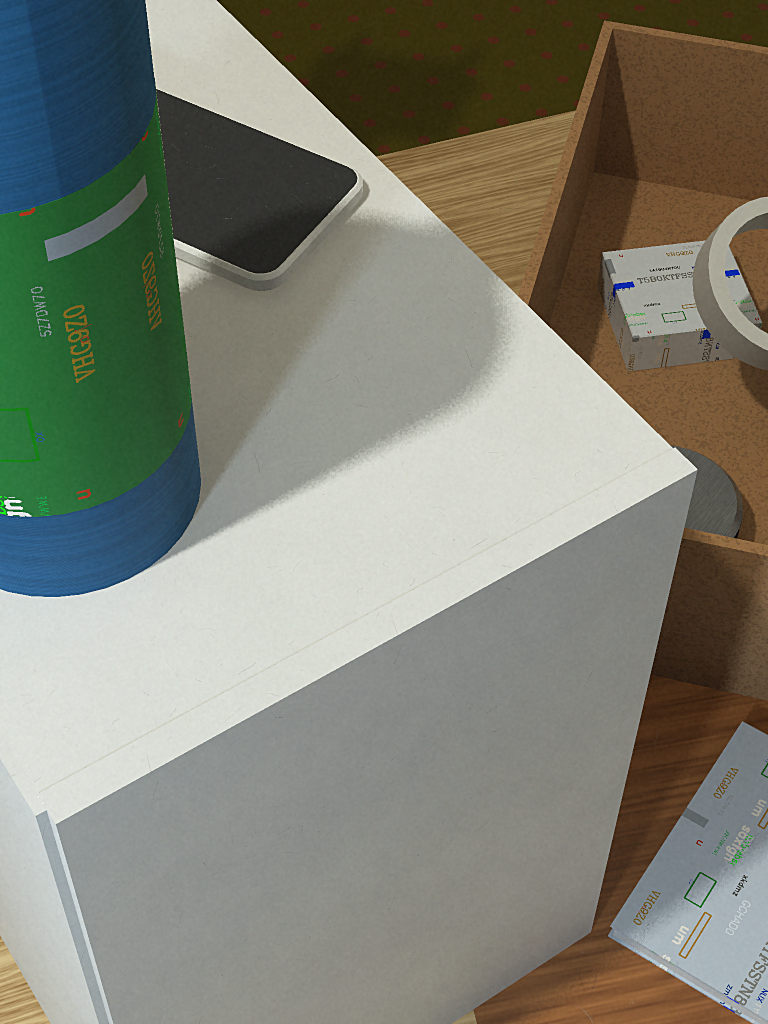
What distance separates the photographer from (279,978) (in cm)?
65.7

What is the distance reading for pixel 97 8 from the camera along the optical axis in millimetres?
394

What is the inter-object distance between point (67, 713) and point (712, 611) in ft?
1.48

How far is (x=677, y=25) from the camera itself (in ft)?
7.61

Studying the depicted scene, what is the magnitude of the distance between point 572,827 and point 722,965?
0.15m

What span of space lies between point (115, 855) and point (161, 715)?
46mm

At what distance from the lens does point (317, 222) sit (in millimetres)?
633

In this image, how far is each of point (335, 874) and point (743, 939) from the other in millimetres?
290

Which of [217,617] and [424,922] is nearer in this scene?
[217,617]

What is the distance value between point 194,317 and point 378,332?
0.07 meters

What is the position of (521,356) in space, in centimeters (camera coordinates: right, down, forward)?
(4.8, -5.4, 60.3)

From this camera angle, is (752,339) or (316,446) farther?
(752,339)

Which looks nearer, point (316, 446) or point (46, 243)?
point (46, 243)

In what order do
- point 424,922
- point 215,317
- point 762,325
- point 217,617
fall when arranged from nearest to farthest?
point 217,617, point 215,317, point 424,922, point 762,325

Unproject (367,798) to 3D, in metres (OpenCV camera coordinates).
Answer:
(-0.006, 0.098, 0.595)

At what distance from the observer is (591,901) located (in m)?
0.81

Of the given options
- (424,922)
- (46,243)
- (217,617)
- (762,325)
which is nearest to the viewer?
(46,243)

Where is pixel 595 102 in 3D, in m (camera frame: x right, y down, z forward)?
(0.132, -0.256, 1.088)

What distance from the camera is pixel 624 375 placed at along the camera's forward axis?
1070mm

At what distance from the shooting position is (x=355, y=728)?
55.5 centimetres

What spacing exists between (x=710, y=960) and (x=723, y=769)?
10.5 cm

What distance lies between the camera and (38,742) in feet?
1.66

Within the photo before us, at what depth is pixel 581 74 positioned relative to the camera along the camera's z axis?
225.3 centimetres
